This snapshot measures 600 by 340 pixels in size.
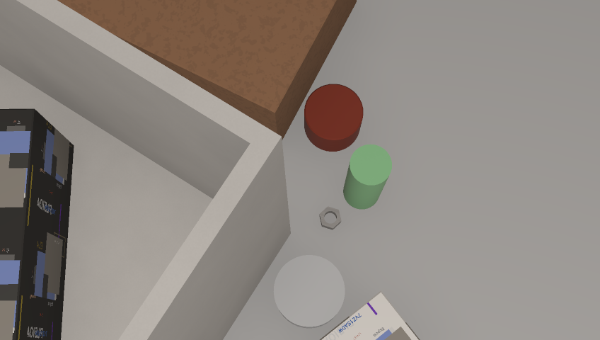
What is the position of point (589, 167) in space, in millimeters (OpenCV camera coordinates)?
(193, -2, 499)

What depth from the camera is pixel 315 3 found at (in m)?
0.45

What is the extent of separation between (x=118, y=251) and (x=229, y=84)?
135mm

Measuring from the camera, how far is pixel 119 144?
0.50 m

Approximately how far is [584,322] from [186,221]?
262 millimetres

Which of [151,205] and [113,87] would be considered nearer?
[113,87]

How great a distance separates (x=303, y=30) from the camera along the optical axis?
44.5 centimetres

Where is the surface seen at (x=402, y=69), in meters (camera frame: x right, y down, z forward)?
(0.071, -0.069, 0.517)

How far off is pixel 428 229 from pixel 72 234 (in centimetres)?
23.1

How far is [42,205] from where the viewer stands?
17.28 inches

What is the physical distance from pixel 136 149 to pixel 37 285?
0.11m

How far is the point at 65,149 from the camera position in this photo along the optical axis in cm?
48.2

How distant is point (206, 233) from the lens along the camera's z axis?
0.27m

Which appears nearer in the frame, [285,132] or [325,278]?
[325,278]

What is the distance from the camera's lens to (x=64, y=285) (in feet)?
1.56

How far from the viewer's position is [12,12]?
1.039ft

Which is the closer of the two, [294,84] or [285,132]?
[294,84]
